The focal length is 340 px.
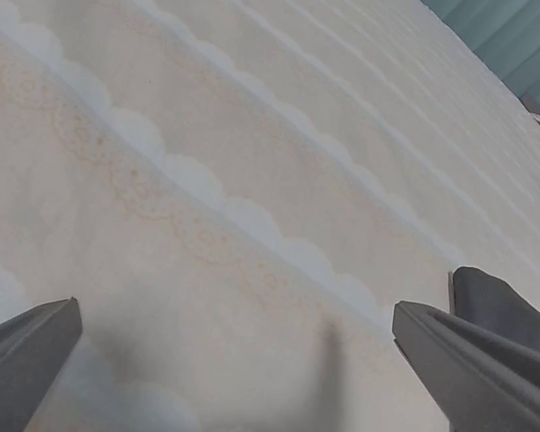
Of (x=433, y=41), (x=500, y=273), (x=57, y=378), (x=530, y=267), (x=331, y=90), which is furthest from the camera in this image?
(x=433, y=41)

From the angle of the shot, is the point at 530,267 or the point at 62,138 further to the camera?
the point at 530,267

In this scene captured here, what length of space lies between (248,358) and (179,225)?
0.05 meters

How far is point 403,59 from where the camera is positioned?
38.2 cm

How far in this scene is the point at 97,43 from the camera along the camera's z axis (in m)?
0.13

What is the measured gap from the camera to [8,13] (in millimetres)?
103

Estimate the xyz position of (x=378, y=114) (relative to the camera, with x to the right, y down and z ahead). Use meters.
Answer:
(0.085, -0.076, 0.253)

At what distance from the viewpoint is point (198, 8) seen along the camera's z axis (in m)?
0.18

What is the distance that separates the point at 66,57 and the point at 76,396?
0.403ft

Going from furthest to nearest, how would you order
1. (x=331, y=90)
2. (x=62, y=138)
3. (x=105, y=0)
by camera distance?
(x=331, y=90) → (x=105, y=0) → (x=62, y=138)

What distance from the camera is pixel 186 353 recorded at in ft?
0.33

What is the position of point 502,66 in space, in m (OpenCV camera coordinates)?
(1.105, -0.636, 1.335)

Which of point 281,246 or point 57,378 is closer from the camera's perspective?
point 57,378

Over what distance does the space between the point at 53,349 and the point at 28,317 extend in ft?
0.03

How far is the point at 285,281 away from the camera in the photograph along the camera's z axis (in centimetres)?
13.4

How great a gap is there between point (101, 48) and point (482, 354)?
0.558 feet

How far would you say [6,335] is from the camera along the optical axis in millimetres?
63

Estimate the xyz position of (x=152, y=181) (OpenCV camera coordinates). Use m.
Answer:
(-0.042, -0.012, 0.118)

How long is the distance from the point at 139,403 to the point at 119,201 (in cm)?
6.3

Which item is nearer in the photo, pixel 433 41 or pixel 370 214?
pixel 370 214

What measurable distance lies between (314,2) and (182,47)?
0.22m

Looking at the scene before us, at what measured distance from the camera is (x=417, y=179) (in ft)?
0.78

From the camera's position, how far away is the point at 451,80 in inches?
19.53
